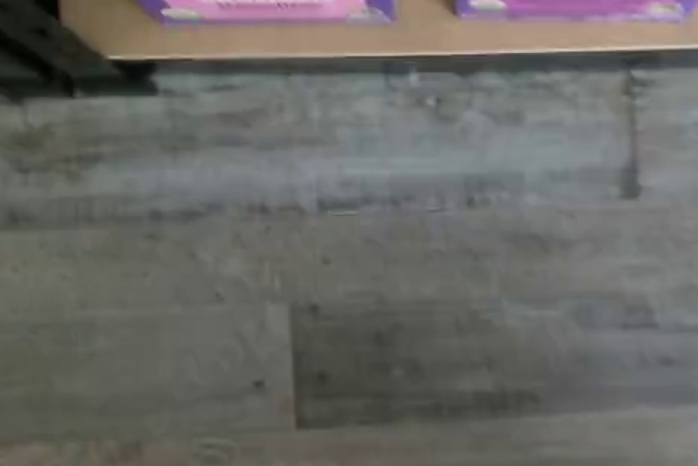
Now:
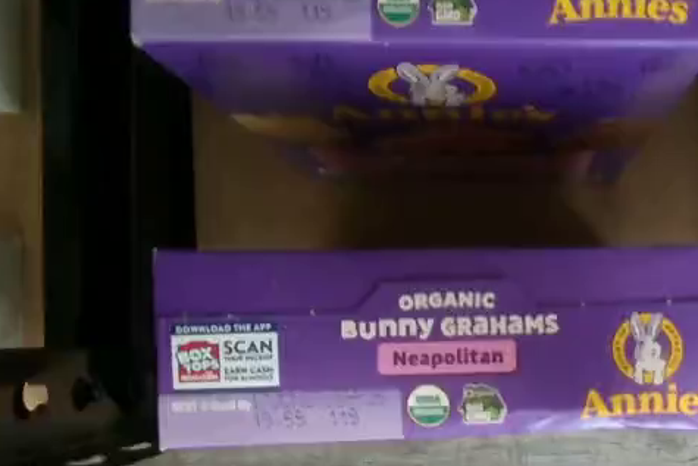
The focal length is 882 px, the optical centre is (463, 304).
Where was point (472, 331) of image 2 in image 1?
out of view
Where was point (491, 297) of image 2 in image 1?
out of view
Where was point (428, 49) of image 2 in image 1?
out of view
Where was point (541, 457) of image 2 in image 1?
[346, 130]
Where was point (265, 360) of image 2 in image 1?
out of view
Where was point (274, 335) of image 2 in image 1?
out of view
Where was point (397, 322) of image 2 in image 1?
out of view
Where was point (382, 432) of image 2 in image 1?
out of view
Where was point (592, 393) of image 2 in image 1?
out of view
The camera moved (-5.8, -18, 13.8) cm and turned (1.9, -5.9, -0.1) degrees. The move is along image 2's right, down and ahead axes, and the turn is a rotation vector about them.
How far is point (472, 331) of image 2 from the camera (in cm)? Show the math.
Match in image 1: out of view, so can't triangulate
Depth ≈ 20.1 cm
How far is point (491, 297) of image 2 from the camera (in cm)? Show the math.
Match in image 1: out of view, so can't triangulate
Depth ≈ 20.1 cm
